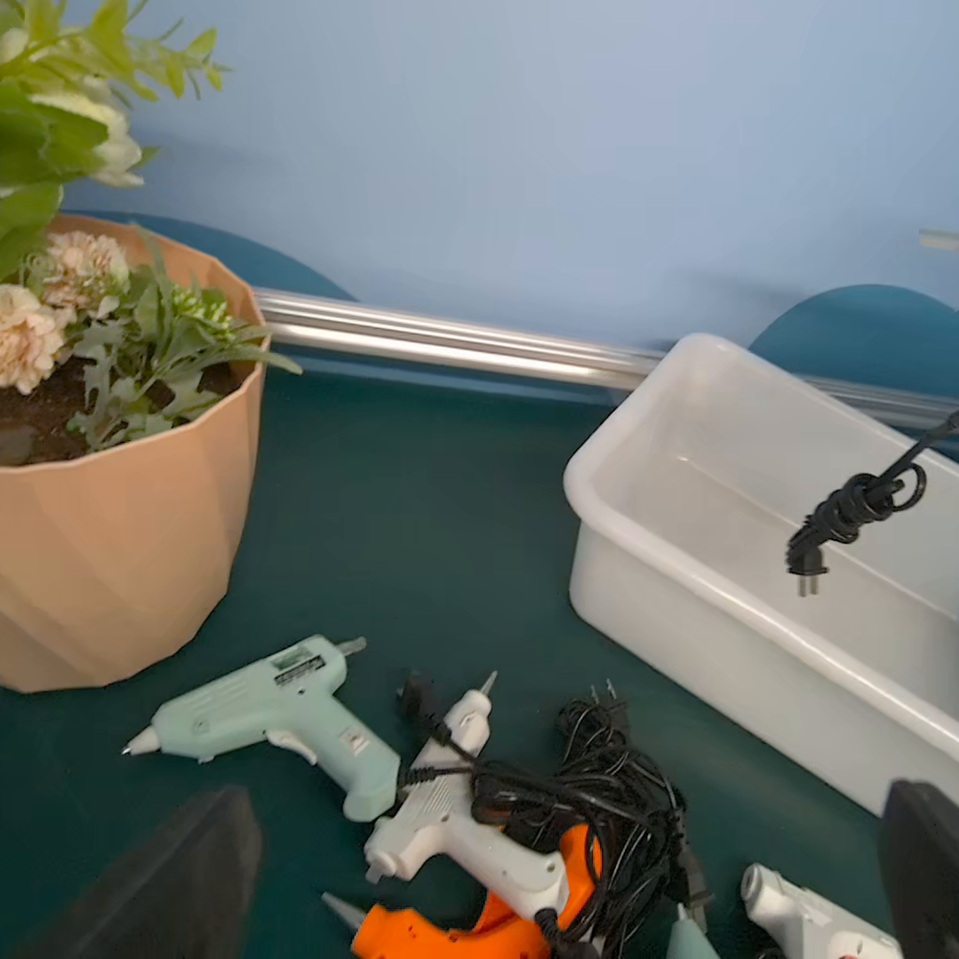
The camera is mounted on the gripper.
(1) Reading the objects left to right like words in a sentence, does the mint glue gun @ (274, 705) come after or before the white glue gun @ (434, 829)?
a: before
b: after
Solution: a
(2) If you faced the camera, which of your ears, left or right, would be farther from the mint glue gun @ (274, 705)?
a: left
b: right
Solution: a
